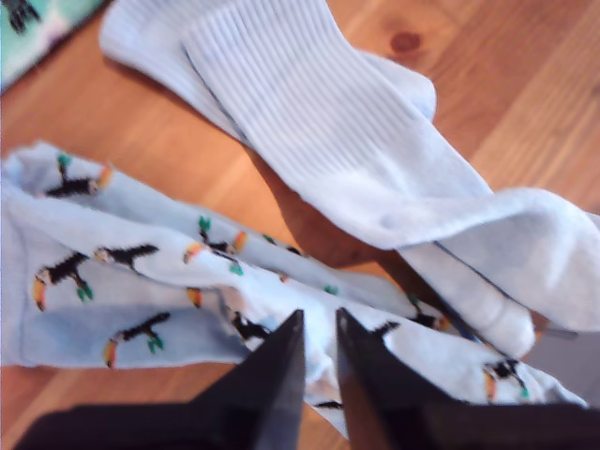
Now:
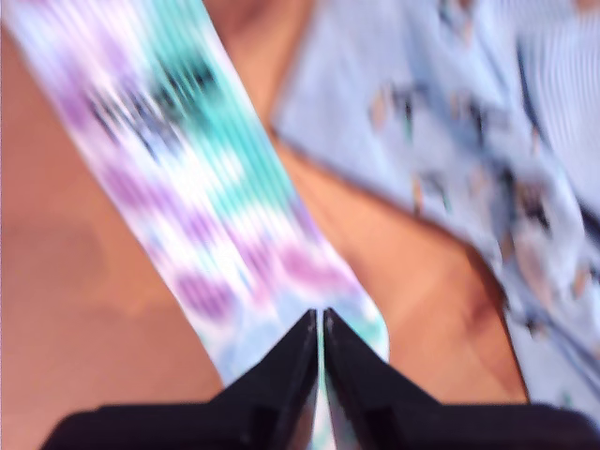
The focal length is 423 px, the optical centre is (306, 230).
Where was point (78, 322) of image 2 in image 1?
out of view
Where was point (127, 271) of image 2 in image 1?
out of view
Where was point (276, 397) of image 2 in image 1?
on the gripper
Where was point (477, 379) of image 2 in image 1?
hidden
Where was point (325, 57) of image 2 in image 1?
out of view
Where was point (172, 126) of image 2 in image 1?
out of view
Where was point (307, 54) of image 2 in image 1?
out of view
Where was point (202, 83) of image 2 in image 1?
out of view
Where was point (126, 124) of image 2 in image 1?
out of view
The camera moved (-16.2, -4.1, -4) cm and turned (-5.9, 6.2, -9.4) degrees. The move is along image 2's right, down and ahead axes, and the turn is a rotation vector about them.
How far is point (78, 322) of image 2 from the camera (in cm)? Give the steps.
In image 1: out of view, so can't triangulate
Depth ≈ 19.0 cm
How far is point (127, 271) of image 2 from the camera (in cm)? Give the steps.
In image 1: out of view, so can't triangulate
Depth ≈ 19.2 cm
